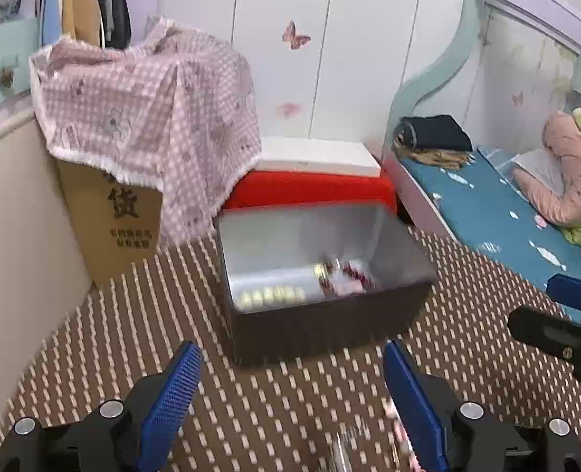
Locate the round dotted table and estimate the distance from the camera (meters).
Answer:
(239, 436), 0.172 meters

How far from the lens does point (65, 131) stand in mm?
697

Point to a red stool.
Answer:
[314, 188]

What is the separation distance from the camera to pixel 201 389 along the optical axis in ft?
0.642

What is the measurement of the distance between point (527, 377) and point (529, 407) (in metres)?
0.032

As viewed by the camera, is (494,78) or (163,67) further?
(494,78)

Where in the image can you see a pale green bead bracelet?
(271, 298)

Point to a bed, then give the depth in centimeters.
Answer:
(504,220), 101.0 centimeters

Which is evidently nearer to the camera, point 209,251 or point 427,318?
point 427,318

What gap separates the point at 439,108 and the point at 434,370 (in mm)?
1561

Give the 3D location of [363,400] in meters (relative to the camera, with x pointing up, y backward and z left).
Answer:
(-0.111, -0.199, -0.050)

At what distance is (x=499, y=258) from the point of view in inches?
32.63

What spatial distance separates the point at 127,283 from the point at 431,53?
1585 mm

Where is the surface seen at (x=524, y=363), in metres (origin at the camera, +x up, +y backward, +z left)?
(-0.109, -0.220, -0.210)

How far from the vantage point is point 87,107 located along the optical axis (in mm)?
679

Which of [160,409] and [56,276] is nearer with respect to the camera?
[160,409]

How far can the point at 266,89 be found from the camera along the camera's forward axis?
4.572 ft

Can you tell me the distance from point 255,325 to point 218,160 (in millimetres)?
961

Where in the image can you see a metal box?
(330, 330)

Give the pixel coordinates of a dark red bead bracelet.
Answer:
(354, 275)

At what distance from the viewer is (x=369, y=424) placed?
0.601ft

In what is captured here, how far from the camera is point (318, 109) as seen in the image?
1.464m

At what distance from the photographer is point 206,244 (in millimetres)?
321
